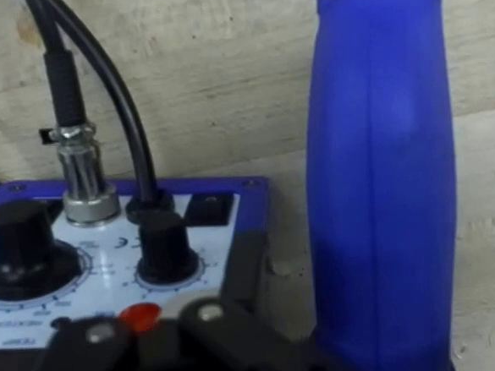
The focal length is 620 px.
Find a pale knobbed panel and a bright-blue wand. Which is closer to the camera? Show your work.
Pale knobbed panel: at (104, 257), depth ≈ 19.0 cm
Bright-blue wand: at (379, 155), depth ≈ 13.7 cm
Comparison: 13.7 < 19.0
Answer: bright-blue wand
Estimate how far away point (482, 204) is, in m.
0.248
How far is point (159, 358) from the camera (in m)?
0.110
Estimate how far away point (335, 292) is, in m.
0.151
